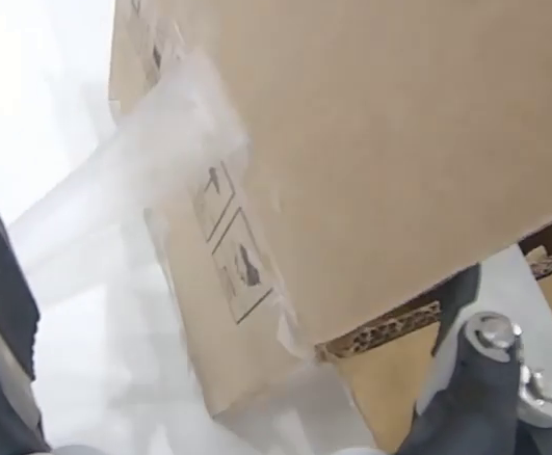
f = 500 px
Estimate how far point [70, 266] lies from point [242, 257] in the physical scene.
163mm
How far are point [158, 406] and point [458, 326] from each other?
233mm
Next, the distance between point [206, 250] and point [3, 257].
131mm
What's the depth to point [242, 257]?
191mm
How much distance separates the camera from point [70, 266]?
304mm
